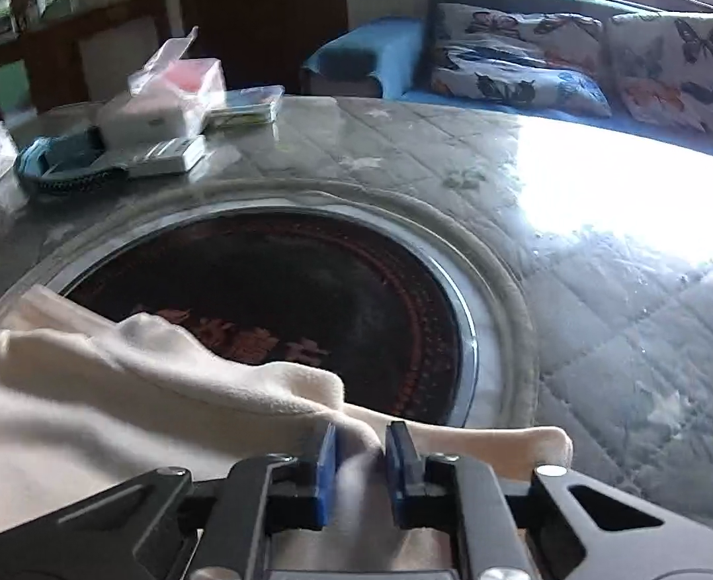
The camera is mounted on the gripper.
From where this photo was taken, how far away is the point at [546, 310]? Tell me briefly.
Looks like 22.7 centimetres.
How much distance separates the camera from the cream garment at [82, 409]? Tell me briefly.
Estimated at 17.8 centimetres.
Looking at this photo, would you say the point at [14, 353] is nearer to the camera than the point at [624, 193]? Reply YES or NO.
YES
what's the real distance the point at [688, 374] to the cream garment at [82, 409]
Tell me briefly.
Best guess: 26.8 centimetres.
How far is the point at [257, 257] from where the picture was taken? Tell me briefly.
27.9 centimetres or so.
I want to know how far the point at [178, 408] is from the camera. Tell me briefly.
17.4 centimetres, roughly.
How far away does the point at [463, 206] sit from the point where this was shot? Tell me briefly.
30.5 centimetres or so.
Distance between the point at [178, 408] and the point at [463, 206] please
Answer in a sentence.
I get 21.2 centimetres.
